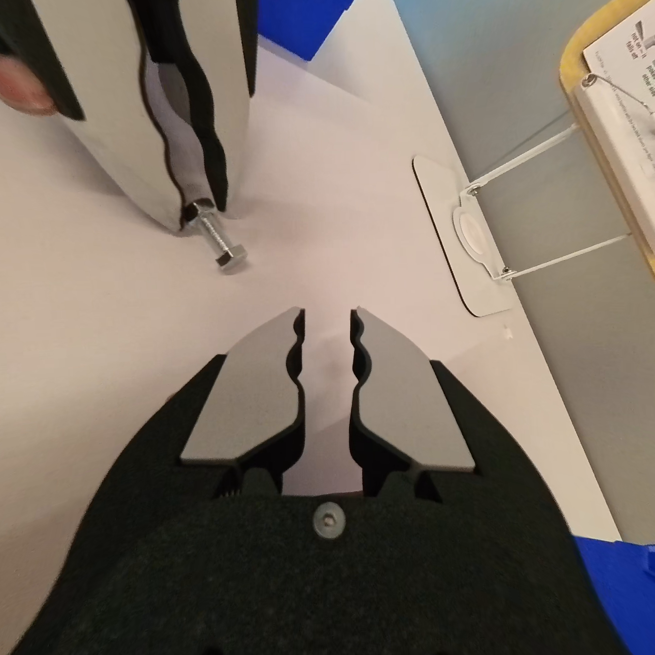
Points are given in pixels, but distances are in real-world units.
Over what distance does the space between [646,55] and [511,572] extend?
19.12 inches

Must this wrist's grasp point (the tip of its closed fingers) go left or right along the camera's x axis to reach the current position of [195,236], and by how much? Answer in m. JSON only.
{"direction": "left", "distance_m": 0.073}

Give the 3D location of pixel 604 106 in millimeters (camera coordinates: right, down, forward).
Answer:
(287, -228, 285)

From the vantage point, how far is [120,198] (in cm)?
13.5

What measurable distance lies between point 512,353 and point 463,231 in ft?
0.571

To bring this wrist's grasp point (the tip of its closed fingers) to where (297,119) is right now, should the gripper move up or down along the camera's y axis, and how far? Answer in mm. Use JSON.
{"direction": "up", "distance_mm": 168}

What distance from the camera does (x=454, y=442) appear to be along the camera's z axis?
0.215 feet

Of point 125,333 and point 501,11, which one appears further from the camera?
point 501,11

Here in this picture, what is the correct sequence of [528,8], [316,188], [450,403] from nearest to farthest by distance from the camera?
[450,403] → [316,188] → [528,8]

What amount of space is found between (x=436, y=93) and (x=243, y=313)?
1.902 feet

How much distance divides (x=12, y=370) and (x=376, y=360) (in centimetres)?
12.8

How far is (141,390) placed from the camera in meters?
0.118

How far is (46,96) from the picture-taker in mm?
91

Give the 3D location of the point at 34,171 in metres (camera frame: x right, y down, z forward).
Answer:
(-0.126, -0.067, 0.118)

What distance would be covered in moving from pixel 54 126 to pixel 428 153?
0.407 meters

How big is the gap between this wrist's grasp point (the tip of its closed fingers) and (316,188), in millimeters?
131

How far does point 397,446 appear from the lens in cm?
6.5

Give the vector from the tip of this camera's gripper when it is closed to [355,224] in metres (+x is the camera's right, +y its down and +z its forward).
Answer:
(0.025, -0.080, 0.099)

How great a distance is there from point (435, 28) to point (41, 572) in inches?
29.78

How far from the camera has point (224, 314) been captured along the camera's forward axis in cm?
15.0

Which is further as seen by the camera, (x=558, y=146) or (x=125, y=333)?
(x=558, y=146)

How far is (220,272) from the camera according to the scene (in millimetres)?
155

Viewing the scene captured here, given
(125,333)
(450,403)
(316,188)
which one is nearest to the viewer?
(450,403)

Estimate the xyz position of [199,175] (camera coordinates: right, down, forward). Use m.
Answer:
(-0.076, -0.091, 0.164)

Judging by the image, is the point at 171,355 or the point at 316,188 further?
the point at 316,188

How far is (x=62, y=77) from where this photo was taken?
0.085m

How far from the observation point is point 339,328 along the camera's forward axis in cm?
19.7
